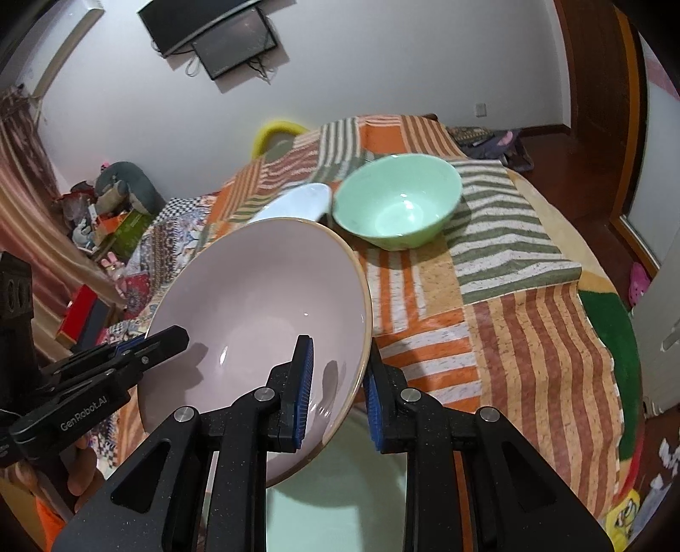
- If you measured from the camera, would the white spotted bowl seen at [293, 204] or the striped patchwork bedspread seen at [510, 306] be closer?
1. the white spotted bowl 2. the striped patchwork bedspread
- 2. the striped patchwork bedspread
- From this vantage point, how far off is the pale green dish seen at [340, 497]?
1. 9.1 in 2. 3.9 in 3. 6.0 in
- 3. 6.0 in
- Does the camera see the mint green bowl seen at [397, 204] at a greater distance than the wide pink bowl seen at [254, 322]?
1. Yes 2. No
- 1. Yes
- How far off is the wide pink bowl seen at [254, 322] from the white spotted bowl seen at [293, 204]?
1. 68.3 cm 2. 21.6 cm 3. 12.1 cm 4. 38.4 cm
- 2. 21.6 cm
